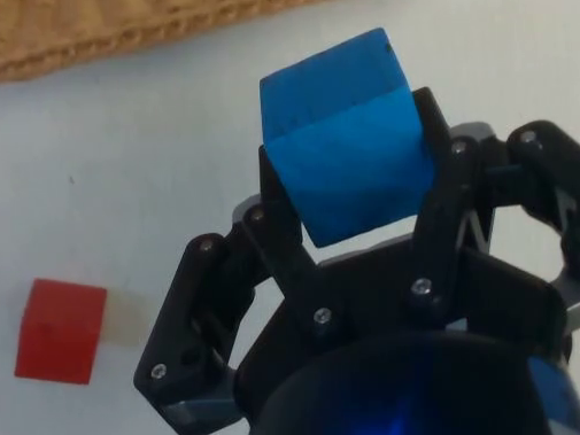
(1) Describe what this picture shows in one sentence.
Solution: A black robotic gripper holds a blue block above a white surface, with a red block lying to the left and the edge of something brown and ridged at the top left.
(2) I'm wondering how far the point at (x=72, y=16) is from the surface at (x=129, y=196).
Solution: 5.3 in
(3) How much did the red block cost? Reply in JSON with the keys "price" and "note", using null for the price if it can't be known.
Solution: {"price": null, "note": "The price can't be told from the photo."}
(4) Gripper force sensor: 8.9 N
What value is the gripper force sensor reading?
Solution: The gripper force sensor reads 8.9 N.
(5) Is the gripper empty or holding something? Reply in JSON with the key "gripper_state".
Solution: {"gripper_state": "holding something"}
